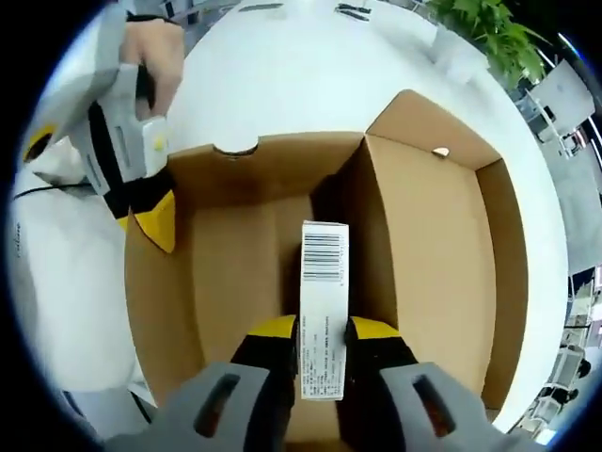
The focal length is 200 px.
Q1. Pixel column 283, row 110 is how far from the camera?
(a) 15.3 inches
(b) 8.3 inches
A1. (b) 8.3 inches

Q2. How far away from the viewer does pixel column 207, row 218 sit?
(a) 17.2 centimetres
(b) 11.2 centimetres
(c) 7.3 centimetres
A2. (a) 17.2 centimetres

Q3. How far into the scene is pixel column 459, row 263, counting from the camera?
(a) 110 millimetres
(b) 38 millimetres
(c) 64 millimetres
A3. (a) 110 millimetres

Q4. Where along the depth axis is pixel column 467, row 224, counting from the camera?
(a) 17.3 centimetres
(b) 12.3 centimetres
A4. (b) 12.3 centimetres

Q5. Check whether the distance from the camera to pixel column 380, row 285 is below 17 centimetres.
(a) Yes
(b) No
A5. (a) Yes

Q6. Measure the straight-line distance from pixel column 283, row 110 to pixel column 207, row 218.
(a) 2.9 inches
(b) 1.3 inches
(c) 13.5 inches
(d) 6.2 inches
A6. (d) 6.2 inches

